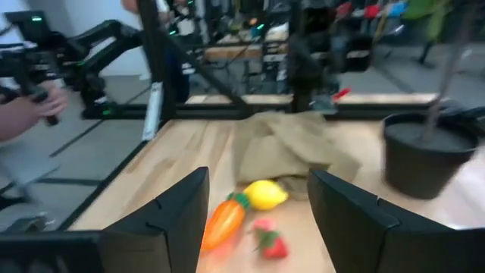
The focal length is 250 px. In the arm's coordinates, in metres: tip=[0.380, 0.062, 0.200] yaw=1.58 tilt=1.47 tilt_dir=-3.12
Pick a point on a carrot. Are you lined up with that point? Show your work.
Carrot: at (223, 223)
Where the gripper would land if lowered straight down: below the picture
Error right in the picture ≈ -0.044 m
Error up in the picture ≈ 0.140 m
Picture right, in the arm's axes = (cos(yaw), sin(yaw)) = (cos(1.58), sin(1.58)) = (-0.009, 1.000)
Picture up, in the arm's axes = (-sin(yaw), cos(yaw)) = (-1.000, -0.009)
Move = error right × picture right + error up × picture up = -0.044 × (-0.009, 1.000) + 0.140 × (-1.000, -0.009) = (-0.140, -0.045) m
Target = tip + move = (0.380, 0.062) + (-0.140, -0.045) = (0.240, 0.017) m
Length of the move = √((-0.140)² + (-0.045)²) = 0.147 m
Lined up (within 0.02 m)? 0.147 ≥ 0.02, so no
